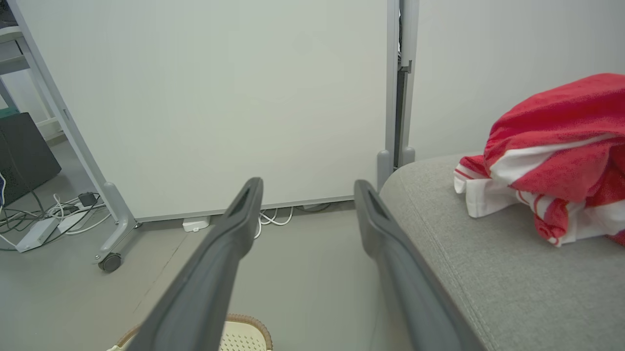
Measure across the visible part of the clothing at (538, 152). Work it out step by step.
True size ≈ 14.3 cm
Edges: (538, 93), (538, 233)
Size in the image = 233 - 93 = 140 px
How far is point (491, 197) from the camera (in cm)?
27.9
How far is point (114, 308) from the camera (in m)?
0.649
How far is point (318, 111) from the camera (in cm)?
70.0
